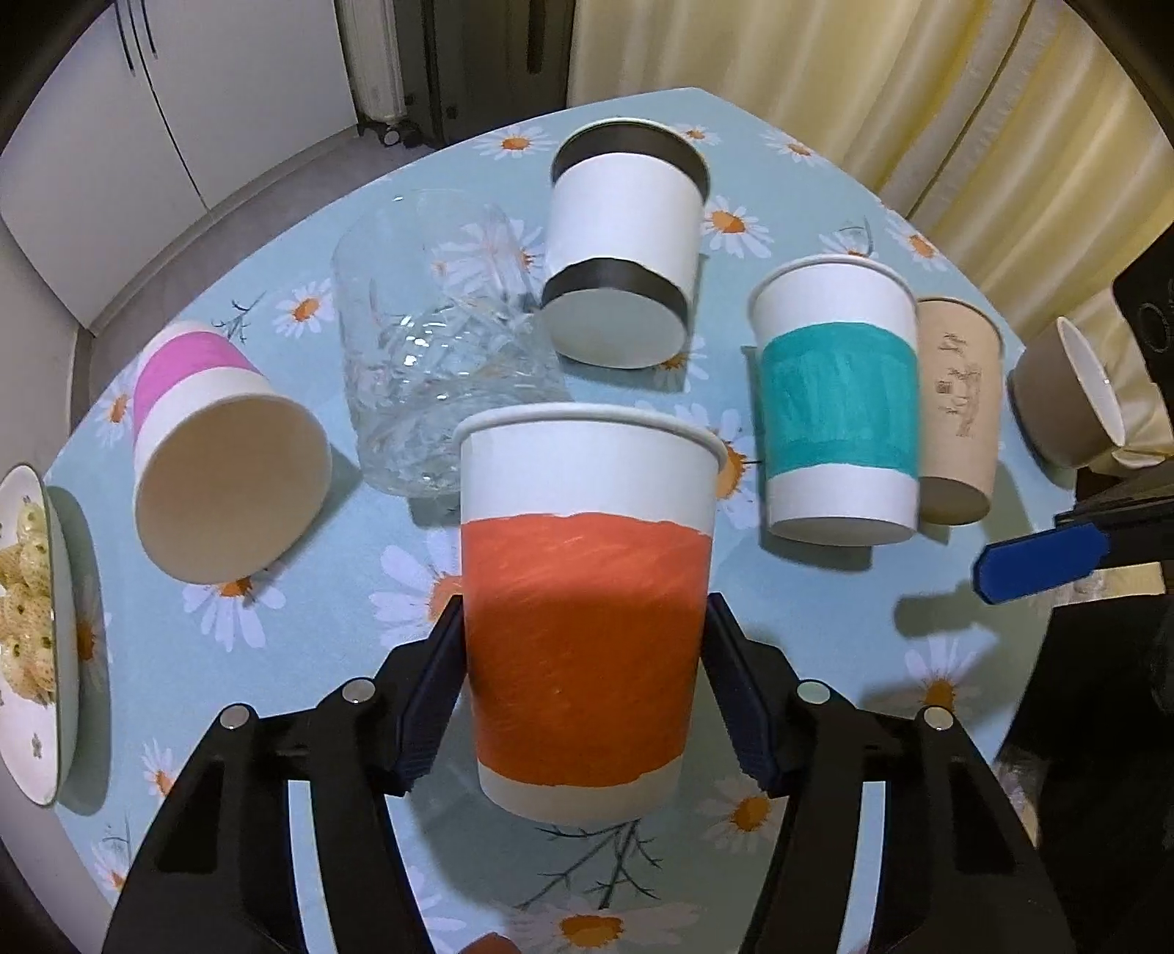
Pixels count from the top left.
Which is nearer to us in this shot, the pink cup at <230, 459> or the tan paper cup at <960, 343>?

pink cup

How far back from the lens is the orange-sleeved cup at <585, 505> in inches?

3.4

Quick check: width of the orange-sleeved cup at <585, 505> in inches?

2.1

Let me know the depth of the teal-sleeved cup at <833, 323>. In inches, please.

4.9

